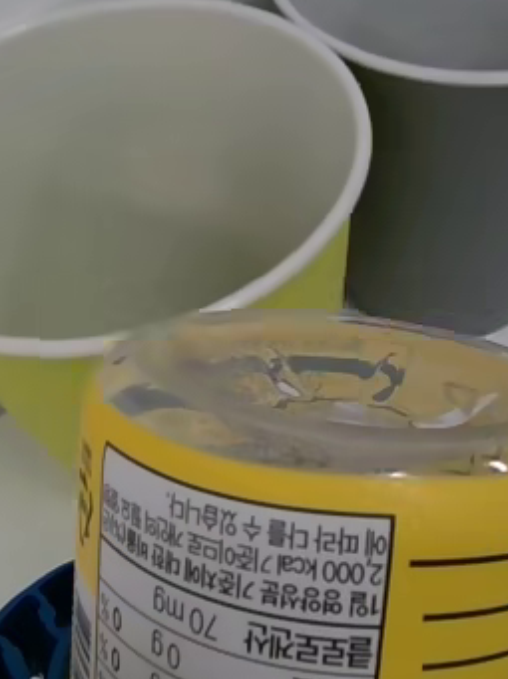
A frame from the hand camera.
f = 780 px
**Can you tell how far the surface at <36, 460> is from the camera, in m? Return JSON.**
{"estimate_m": 0.494}

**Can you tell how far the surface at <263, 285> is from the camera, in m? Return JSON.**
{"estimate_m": 0.256}

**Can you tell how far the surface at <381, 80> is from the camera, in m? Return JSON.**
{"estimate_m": 0.330}

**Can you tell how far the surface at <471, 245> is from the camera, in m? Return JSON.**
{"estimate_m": 0.419}

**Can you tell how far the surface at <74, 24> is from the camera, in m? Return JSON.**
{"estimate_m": 0.369}

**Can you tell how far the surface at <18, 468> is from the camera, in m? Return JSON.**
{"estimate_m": 0.493}

